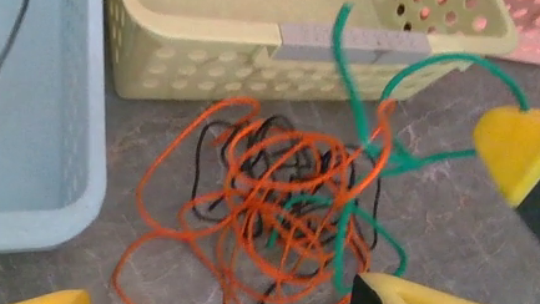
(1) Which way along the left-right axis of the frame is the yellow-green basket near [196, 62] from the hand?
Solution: left
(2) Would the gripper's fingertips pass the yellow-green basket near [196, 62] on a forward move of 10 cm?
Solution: nope
